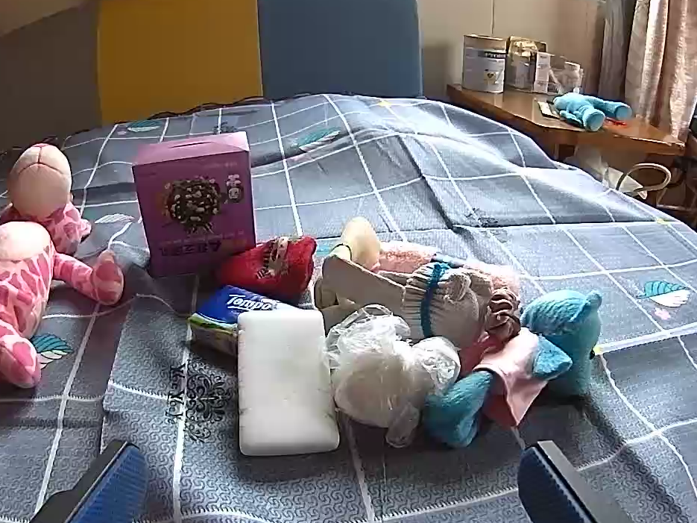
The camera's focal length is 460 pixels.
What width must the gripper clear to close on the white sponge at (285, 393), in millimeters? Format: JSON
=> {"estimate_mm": 54}
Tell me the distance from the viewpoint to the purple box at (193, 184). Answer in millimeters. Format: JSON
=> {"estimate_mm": 367}
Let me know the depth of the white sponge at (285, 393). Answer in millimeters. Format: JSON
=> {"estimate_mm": 266}
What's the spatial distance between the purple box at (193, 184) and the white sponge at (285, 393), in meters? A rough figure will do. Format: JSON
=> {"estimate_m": 0.20}
